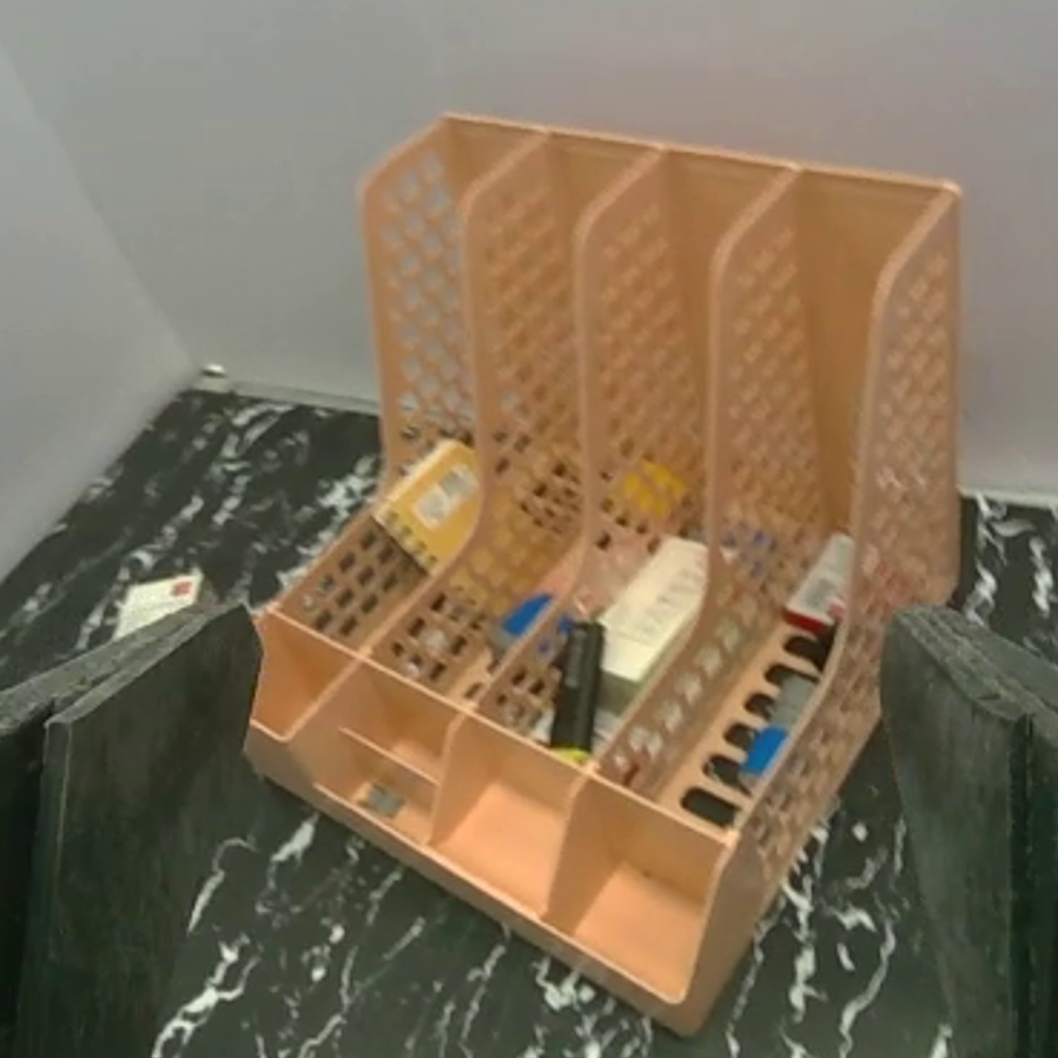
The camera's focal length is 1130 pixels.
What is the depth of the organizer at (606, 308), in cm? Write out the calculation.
Actual size ≈ 40.5 cm
Opposite edges: (527, 934), (714, 154)
Apparent size = √((714 − 527)² + (934 − 154)²) = 802 px
Distance from the camera = focal length × actual size ÷ apparent size = 1130 × 40.5 ÷ 802 = 57.1 cm
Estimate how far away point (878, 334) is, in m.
0.482
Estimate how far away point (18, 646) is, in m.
0.827
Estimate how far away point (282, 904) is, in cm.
63.0
